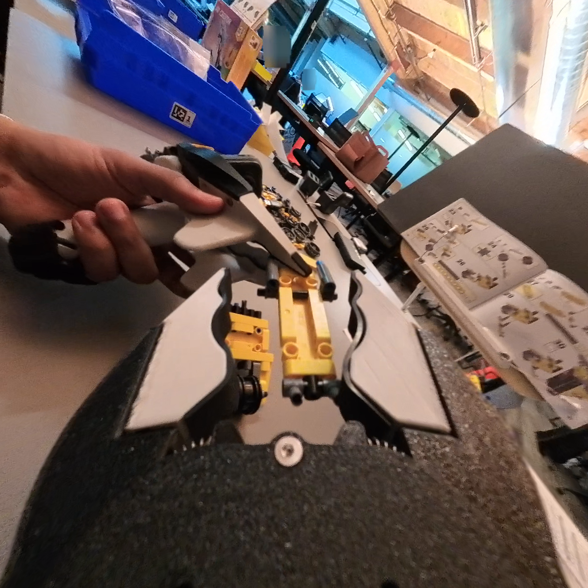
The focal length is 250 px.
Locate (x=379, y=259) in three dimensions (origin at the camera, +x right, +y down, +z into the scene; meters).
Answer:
(0.756, -0.301, 2.178)

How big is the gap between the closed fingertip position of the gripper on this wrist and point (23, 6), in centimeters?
80.9

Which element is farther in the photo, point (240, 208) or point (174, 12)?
point (174, 12)

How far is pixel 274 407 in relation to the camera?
23.2cm

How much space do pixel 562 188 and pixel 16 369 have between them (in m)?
0.684

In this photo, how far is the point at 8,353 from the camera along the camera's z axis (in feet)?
0.469

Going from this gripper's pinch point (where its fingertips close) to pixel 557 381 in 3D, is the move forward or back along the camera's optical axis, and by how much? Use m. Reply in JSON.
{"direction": "forward", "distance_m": 0.180}

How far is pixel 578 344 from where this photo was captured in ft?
1.093

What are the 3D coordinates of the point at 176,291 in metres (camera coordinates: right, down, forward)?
(-0.090, -0.002, 0.190)

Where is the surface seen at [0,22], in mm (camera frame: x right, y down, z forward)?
(-747, -693, 629)

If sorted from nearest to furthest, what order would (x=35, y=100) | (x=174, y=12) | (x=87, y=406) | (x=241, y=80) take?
(x=87, y=406) < (x=35, y=100) < (x=241, y=80) < (x=174, y=12)

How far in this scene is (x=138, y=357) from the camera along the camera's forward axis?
0.078 metres

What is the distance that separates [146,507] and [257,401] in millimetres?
157

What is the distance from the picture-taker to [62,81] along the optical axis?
346 millimetres

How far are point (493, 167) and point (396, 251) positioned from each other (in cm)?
170.6

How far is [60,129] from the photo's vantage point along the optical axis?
0.284 metres

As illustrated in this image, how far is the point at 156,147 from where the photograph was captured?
1.297 ft

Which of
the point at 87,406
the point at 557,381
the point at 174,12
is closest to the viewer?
the point at 87,406

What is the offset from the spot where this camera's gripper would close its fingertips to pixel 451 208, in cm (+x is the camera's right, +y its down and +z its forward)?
(29.9, -14.8, 31.6)

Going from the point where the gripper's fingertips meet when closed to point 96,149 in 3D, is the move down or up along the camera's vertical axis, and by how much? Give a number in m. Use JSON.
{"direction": "up", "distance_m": 0.072}

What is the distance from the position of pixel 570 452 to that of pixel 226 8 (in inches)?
202.35

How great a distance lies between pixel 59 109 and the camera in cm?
30.5

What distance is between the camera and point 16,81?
0.289 meters

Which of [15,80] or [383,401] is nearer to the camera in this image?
[383,401]

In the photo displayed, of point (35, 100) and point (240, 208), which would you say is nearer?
point (240, 208)

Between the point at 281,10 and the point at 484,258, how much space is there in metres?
6.983

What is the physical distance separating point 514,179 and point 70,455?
0.633 meters
